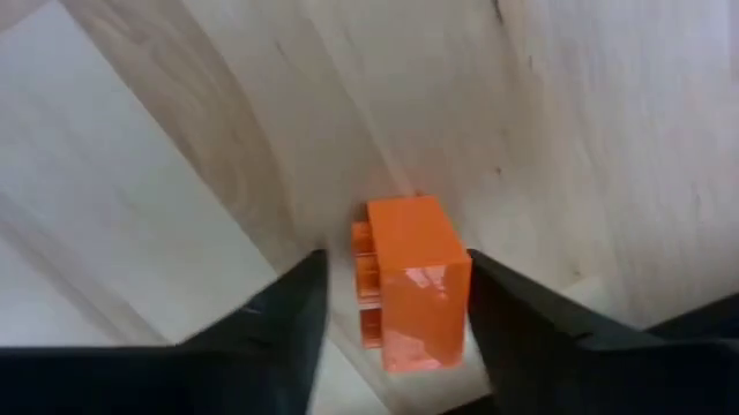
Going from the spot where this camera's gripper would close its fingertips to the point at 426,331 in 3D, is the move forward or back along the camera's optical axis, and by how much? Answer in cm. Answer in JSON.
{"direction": "back", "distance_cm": 2.3}

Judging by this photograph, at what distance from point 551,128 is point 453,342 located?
6.1cm

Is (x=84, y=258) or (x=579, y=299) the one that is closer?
(x=84, y=258)

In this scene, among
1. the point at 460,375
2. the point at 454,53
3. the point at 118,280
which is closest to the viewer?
the point at 454,53

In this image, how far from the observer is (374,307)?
0.087 metres

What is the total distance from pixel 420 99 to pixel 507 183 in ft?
0.116

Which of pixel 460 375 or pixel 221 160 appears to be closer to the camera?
pixel 221 160

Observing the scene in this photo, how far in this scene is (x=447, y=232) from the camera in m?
0.089

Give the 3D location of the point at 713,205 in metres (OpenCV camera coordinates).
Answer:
(0.107, 0.000, 0.115)

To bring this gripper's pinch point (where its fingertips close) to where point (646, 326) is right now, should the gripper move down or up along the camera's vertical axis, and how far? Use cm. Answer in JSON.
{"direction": "down", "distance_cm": 2.7}

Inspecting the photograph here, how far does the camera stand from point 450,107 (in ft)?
0.311

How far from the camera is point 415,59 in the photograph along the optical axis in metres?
0.089

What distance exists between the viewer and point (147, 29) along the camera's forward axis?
0.082 m

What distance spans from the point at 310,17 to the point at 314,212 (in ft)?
0.161

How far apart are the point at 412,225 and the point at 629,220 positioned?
7.4cm

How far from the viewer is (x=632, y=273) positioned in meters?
0.125

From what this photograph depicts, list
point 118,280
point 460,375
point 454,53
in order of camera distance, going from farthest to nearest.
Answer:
point 460,375 → point 118,280 → point 454,53

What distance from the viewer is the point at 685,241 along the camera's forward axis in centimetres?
12.1

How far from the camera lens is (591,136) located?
0.101m

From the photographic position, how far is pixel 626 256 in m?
0.122

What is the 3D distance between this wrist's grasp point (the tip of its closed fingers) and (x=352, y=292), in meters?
0.020

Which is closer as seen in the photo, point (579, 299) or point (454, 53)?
point (454, 53)

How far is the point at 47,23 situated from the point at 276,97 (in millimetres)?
49

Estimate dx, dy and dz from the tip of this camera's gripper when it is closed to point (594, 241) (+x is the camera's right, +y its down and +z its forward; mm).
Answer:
(61, -7, 9)

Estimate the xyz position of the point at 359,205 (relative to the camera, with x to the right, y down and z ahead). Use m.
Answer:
(-0.002, 0.000, 0.105)

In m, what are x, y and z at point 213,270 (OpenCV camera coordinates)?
(-0.046, 0.020, 0.111)

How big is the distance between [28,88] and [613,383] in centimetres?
12.7
